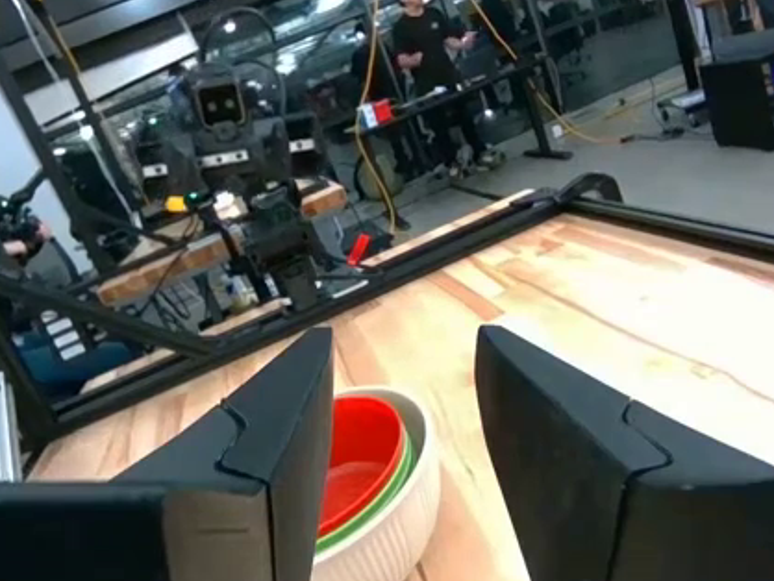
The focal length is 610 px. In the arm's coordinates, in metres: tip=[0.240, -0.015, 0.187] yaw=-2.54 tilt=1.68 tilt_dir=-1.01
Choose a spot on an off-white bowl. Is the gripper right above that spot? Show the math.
Off-white bowl: pixel (367, 565)
Where the gripper would land: below the picture
Gap right in the picture ~ -0.075 m
Gap up in the picture ~ 0.146 m
Picture right, in the arm's axes = (cos(yaw), sin(yaw)) = (cos(-2.54), sin(-2.54)) = (-0.824, -0.566)
Picture up, in the arm's axes = (-sin(yaw), cos(yaw)) = (0.566, -0.824)
Move = gap right * picture right + gap up * picture up = -0.075 * (-0.824, -0.566) + 0.146 * (0.566, -0.824) = (0.144, -0.078) m
Goal = tip + move = (0.240, -0.015) + (0.144, -0.078) = (0.384, -0.093) m
Length of the move = sqrt(0.144**2 + (-0.078)**2) = 0.164 m
Lined up (within 0.02 m)? 0.164 >= 0.02, so no
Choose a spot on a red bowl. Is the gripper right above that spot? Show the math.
Red bowl: pixel (367, 424)
Where the gripper would land: below the picture
Gap right in the picture ~ -0.063 m
Gap up in the picture ~ 0.232 m
Picture right, in the arm's axes = (cos(yaw), sin(yaw)) = (cos(-2.54), sin(-2.54)) = (-0.824, -0.566)
Picture up, in the arm's axes = (-sin(yaw), cos(yaw)) = (0.566, -0.824)
Move = gap right * picture right + gap up * picture up = -0.063 * (-0.824, -0.566) + 0.232 * (0.566, -0.824) = (0.183, -0.156) m
Goal = tip + move = (0.240, -0.015) + (0.183, -0.156) = (0.423, -0.171) m
Length of the move = sqrt(0.183**2 + (-0.156)**2) = 0.240 m
Lined up (within 0.02 m)? 0.240 >= 0.02, so no
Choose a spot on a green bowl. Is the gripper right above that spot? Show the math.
Green bowl: pixel (354, 522)
Where the gripper would land: below the picture
Gap right in the picture ~ -0.073 m
Gap up in the picture ~ 0.155 m
Picture right, in the arm's axes = (cos(yaw), sin(yaw)) = (cos(-2.54), sin(-2.54)) = (-0.824, -0.566)
Picture up, in the arm's axes = (-sin(yaw), cos(yaw)) = (0.566, -0.824)
Move = gap right * picture right + gap up * picture up = -0.073 * (-0.824, -0.566) + 0.155 * (0.566, -0.824) = (0.148, -0.086) m
Goal = tip + move = (0.240, -0.015) + (0.148, -0.086) = (0.388, -0.101) m
Length of the move = sqrt(0.148**2 + (-0.086)**2) = 0.171 m
Lined up (within 0.02 m)? 0.171 >= 0.02, so no
